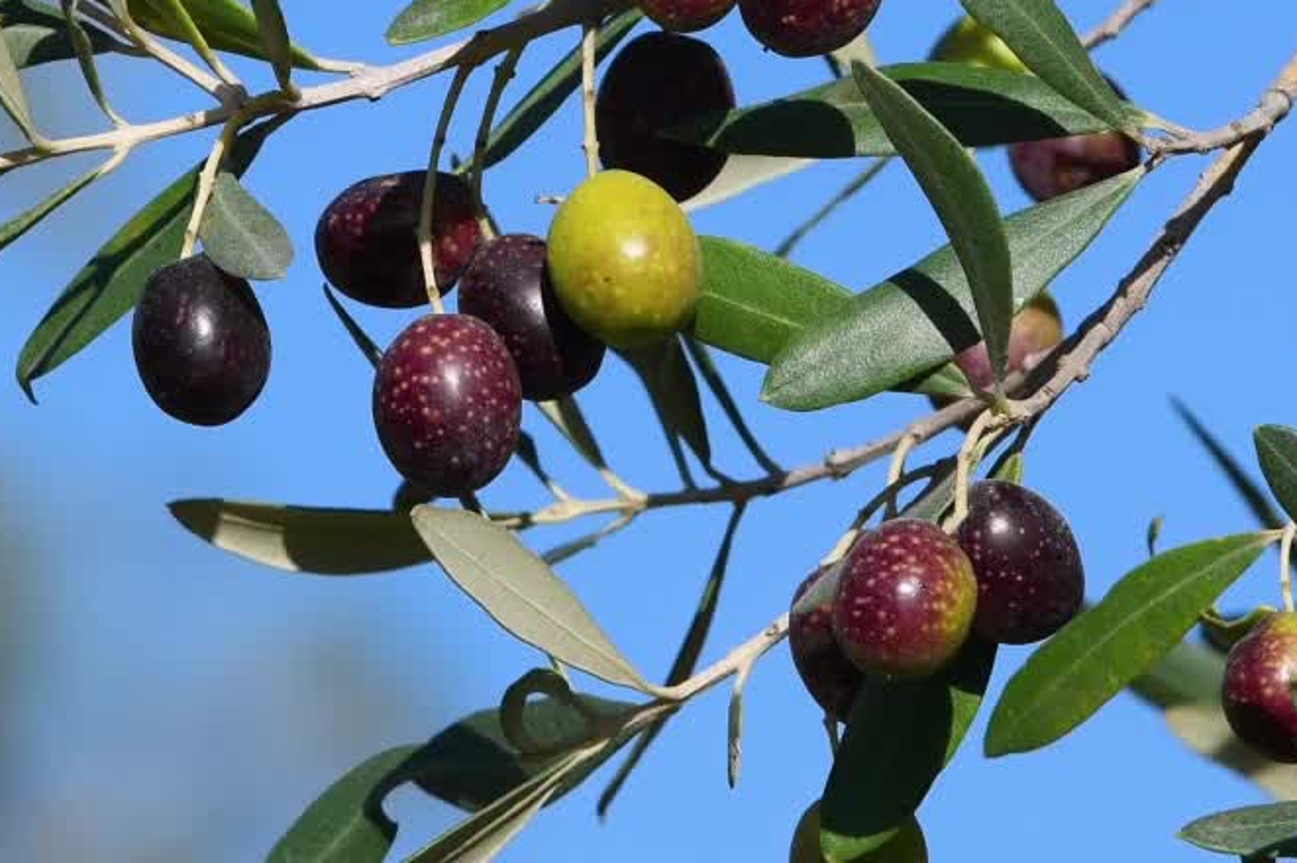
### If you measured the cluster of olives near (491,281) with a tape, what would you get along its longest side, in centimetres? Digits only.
6.5

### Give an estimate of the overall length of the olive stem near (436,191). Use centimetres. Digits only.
2.6

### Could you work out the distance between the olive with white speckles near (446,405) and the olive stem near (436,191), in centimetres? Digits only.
3.3

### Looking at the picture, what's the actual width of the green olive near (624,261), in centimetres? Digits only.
1.6

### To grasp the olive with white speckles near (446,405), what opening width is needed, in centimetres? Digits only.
1.6

